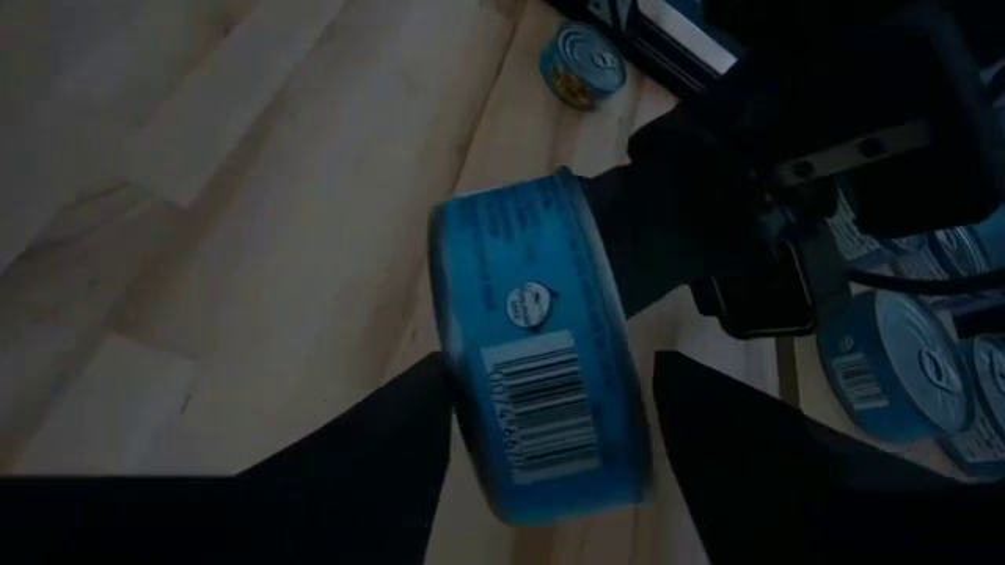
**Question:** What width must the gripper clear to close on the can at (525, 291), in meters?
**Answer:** 0.033 meters

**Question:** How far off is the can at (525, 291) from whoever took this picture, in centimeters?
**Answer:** 9.7 centimeters

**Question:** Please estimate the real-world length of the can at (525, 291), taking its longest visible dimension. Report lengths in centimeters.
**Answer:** 6.9 centimeters

